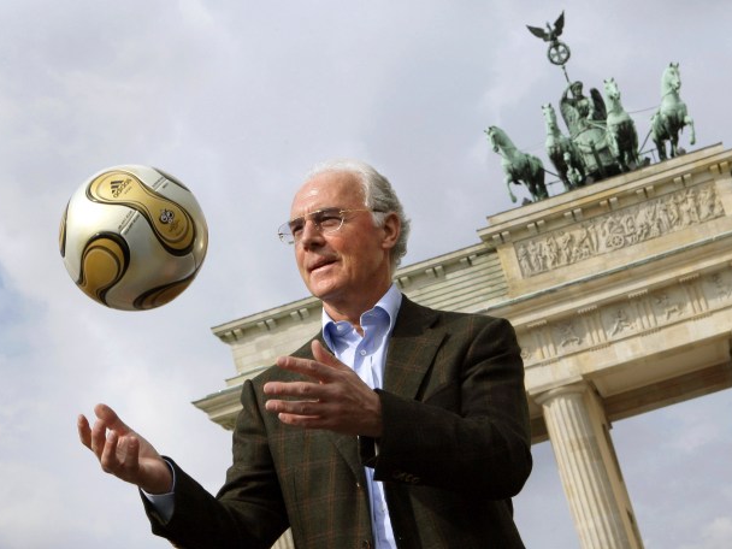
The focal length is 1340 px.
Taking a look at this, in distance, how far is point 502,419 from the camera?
4.18 meters

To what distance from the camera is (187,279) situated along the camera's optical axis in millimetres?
5265

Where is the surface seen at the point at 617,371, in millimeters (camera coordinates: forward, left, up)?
(32818, -6167, -2381)

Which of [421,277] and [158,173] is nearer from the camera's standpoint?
[158,173]

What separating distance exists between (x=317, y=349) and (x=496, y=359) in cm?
94

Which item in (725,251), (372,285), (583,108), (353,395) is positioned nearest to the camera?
(353,395)

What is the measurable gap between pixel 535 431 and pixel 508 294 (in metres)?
4.66

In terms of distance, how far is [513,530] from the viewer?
429cm

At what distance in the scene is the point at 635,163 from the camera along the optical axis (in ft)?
115

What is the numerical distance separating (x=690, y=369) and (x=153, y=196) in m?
32.2

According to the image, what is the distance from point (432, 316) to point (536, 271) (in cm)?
2978

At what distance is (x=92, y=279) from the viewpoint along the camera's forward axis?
5116 mm

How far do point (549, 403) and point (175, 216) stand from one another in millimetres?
28165

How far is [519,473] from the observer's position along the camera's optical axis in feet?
13.4

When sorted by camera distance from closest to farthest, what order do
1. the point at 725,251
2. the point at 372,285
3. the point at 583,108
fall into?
the point at 372,285, the point at 725,251, the point at 583,108

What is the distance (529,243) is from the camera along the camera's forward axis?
113ft

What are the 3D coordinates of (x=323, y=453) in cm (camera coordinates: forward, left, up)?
(439, 14, -59)

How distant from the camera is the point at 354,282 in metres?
4.58

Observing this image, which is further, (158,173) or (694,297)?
(694,297)

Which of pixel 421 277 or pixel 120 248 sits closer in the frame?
pixel 120 248

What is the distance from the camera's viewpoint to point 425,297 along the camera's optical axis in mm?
35001

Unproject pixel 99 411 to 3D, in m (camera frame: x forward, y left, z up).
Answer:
(3.94, 0.79, -0.40)

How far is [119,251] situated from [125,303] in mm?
205
